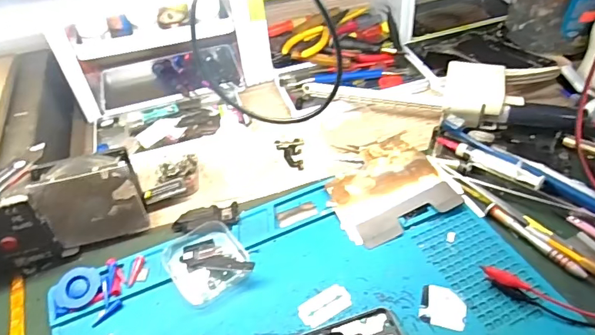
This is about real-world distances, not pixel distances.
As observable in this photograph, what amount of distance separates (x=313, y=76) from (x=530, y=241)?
330mm

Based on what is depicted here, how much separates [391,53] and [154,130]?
32.2 cm

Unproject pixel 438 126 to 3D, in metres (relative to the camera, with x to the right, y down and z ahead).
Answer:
(0.160, -0.047, 0.528)

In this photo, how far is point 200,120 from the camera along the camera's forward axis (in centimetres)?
57.0

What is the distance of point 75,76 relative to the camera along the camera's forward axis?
540 millimetres

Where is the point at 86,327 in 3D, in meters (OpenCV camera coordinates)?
(-0.172, 0.131, 0.381)

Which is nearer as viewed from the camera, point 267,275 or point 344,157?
point 267,275

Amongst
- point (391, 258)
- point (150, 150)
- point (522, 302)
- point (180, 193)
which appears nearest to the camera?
point (522, 302)

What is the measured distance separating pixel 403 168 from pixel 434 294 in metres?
0.135

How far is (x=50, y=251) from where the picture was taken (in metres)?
0.424

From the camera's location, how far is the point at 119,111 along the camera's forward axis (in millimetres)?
594

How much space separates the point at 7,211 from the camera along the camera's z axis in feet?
1.234

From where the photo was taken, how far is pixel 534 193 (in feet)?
1.469

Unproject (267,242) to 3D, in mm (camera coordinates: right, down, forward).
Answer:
(-28, 69, 432)

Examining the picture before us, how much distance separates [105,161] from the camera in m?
0.405

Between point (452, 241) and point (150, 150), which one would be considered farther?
point (150, 150)

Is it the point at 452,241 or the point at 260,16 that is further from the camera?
the point at 260,16

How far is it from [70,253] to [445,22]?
0.583 m

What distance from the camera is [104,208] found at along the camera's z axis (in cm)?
42.4

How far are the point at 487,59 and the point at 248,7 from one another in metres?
0.319

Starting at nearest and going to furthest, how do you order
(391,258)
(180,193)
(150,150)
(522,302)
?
(522,302)
(391,258)
(180,193)
(150,150)

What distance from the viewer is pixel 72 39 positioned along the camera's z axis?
0.521 m

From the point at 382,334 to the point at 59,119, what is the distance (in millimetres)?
424
